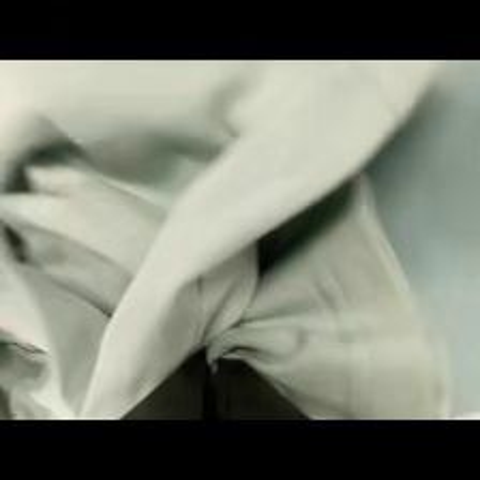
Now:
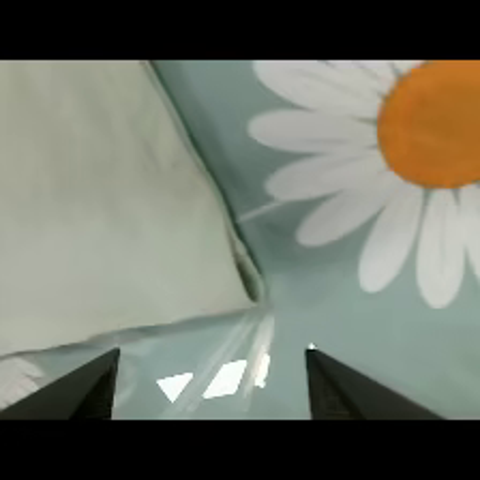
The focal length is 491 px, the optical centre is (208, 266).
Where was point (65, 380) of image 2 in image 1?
on the gripper
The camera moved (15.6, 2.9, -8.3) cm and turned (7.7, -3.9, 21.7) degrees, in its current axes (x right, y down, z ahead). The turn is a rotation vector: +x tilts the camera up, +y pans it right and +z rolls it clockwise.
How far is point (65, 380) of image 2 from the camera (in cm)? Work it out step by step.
Same point in image 1: it moves with the camera, so can't triangulate
Depth by eye ≈ 15.8 cm
